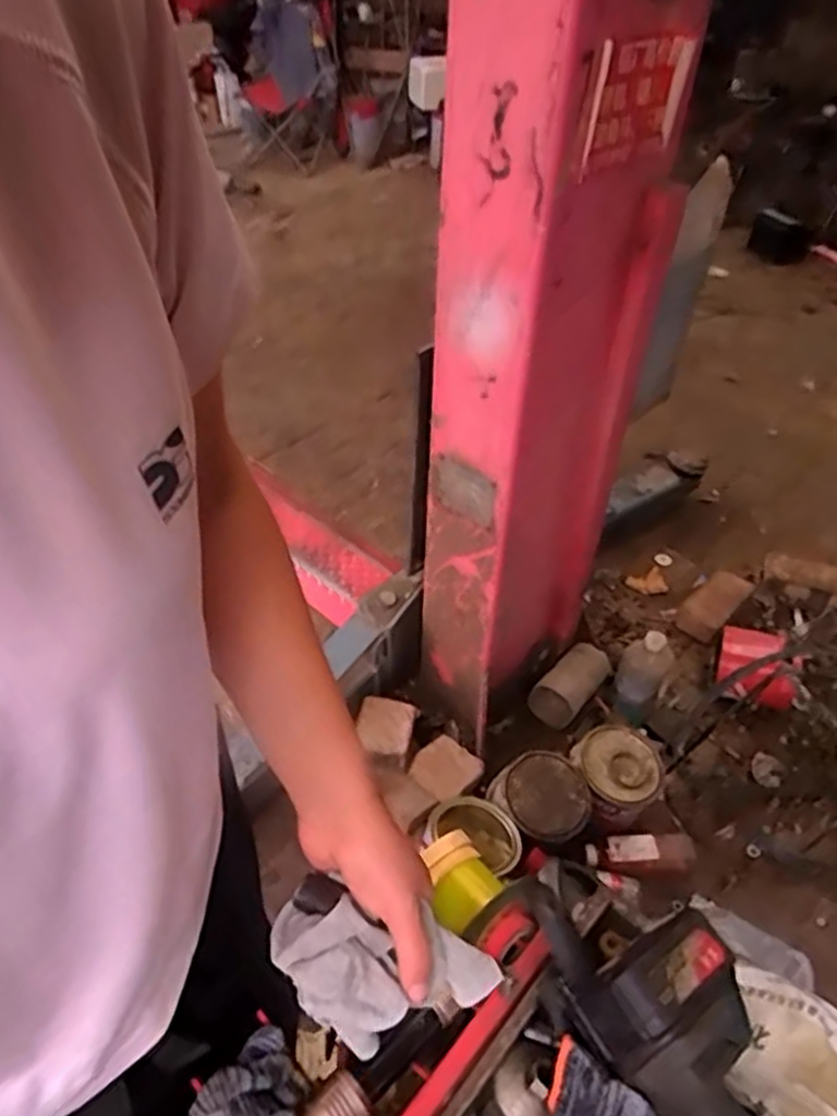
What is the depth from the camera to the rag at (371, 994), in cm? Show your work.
Edge pixels: (272, 927), (503, 979)
Physical size across the view ≈ 14.4 cm
Size in the image = sqrt((503 - 272)^2 + (979 - 927)^2) = 237 px
Focal length ≈ 750 px
Distance = focal length * physical size / size in the image = 750 * 14.4 / 237 = 45.6 cm
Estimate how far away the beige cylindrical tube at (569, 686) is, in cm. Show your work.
Edge pixels: (599, 649), (539, 721)
Physical size across the view ≈ 19.2 cm
Size in the image = sqrt((599 - 539)^2 + (721 - 649)^2) = 94 px
Distance = focal length * physical size / size in the image = 750 * 19.2 / 94 = 153.2 cm
